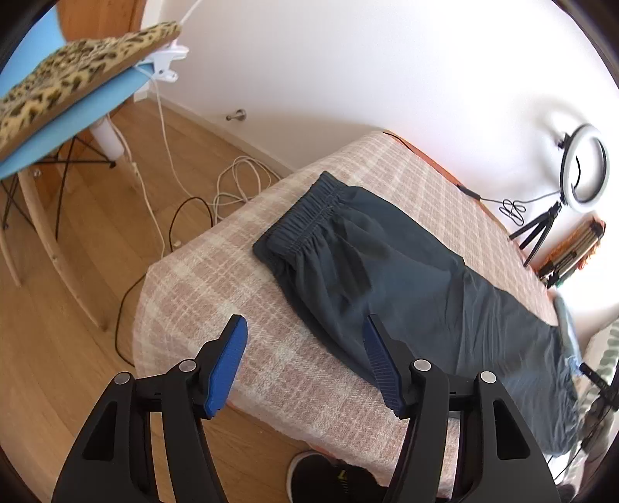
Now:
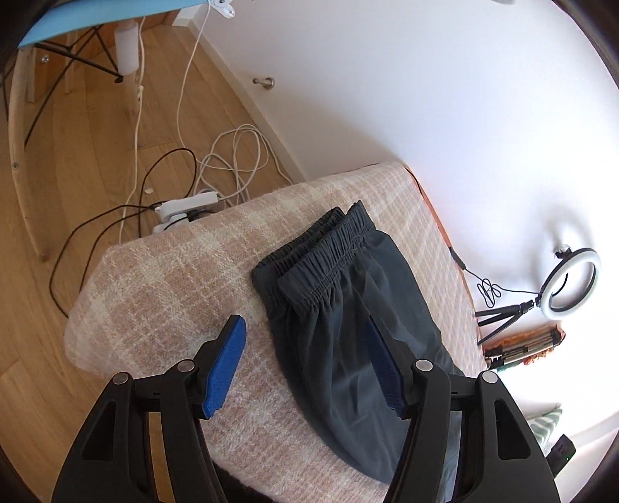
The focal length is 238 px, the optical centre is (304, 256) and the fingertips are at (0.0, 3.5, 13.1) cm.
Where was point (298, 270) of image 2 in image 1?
[278, 232]
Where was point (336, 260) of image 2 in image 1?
[312, 217]
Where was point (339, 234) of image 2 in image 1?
[309, 199]
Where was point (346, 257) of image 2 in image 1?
[322, 214]
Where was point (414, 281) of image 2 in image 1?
[411, 220]
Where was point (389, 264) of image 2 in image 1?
[374, 210]
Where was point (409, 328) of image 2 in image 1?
[418, 259]
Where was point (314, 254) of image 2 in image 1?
[289, 218]
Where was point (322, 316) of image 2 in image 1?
[307, 258]
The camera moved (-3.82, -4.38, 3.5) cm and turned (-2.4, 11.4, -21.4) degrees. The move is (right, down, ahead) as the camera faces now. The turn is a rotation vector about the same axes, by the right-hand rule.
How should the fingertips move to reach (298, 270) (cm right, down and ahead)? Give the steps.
In image 1: (278, 232)
Lens distortion: small
Without the rotation = (278, 232) rotated by (2.4, -11.4, 21.4) degrees = (242, 204)
Parallax in y = 204 - 270 = -66 px
Pixels from centre = 204 - 256 = -52 px
Depth = (focal length * move down - pixels from centre * move ahead) / parallax = (238 * (-4.38) - (-52) * 3.5) / (-66) = (-1042.44 - (-182)) / (-66) = -860.44 / (-66) = 13.0 cm
Right of the camera = (x - centre x) * depth / focal length = (298 - 304) * 13.0 / 238 = -0.3 cm
Down from the camera = (y - centre y) * depth / focal length = (270 - 256) * 13.0 / 238 = 0.8 cm
Offset = (right, down, depth) - fingertips = (-0.3, 0.8, 13.0) - (0.0, 3.5, 13.1) = (-0.3, -2.7, -0.1) cm
Between the fingers? no
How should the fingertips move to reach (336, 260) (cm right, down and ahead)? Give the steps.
In image 1: (312, 217)
Lens distortion: small
Without the rotation = (312, 217) rotated by (2.4, -11.4, 21.4) degrees = (281, 203)
Parallax in y = 203 - 260 = -57 px
Pixels from centre = 203 - 256 = -53 px
Depth = (focal length * move down - pixels from centre * move ahead) / parallax = (238 * (-4.38) - (-53) * 3.5) / (-57) = (-1042.44 - (-185.5)) / (-57) = -856.94 / (-57) = 15.0 cm
Right of the camera = (x - centre x) * depth / focal length = (336 - 304) * 15.0 / 238 = 2.0 cm
Down from the camera = (y - centre y) * depth / focal length = (260 - 256) * 15.0 / 238 = 0.3 cm
Offset = (right, down, depth) - fingertips = (2.0, 0.3, 15.0) - (0.0, 3.5, 13.1) = (2.0, -3.2, 1.9) cm
Between the fingers? no
